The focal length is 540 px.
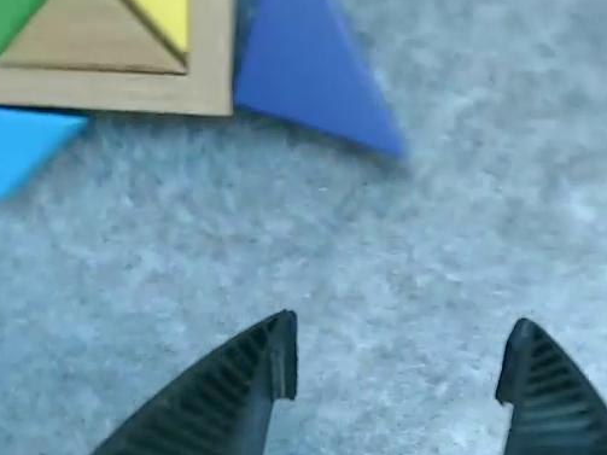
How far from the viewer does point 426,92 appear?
0.15m

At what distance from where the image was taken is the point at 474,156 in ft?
0.50

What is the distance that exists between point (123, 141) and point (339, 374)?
96 millimetres

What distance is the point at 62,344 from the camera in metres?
0.18

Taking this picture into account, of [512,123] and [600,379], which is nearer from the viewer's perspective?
[512,123]

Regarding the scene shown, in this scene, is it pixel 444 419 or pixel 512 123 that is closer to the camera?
pixel 512 123

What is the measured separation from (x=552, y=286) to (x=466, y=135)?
0.176 feet

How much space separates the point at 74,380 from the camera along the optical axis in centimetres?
18.2

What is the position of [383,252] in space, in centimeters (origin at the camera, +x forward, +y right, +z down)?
(16.2, 2.4, 0.8)

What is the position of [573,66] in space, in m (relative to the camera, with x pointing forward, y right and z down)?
(0.143, 0.072, -0.043)

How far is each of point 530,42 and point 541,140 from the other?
0.03 meters

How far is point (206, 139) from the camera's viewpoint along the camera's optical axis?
15.6cm

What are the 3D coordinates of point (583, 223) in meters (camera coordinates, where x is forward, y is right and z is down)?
(0.155, 0.082, -0.001)

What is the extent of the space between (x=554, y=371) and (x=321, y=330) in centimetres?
8.1

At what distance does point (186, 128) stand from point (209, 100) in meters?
0.01

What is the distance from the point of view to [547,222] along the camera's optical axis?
156 mm

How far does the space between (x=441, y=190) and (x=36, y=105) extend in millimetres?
115

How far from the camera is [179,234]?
0.17 meters

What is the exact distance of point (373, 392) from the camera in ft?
0.57

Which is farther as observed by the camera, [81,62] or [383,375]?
[383,375]

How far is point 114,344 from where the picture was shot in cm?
17.7
